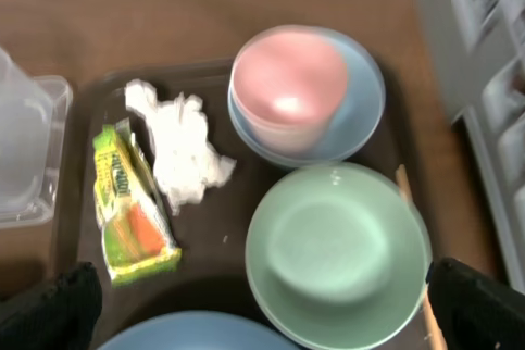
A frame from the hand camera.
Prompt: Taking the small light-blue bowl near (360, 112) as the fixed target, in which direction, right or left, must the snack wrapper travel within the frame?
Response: right

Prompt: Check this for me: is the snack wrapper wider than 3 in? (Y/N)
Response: N

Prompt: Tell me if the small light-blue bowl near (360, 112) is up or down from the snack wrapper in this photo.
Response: up

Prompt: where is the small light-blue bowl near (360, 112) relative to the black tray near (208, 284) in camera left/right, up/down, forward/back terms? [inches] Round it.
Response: right 5 in, up 5 in, forward 0 in

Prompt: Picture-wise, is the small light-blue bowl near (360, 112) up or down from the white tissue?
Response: up

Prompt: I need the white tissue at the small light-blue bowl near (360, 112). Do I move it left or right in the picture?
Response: right

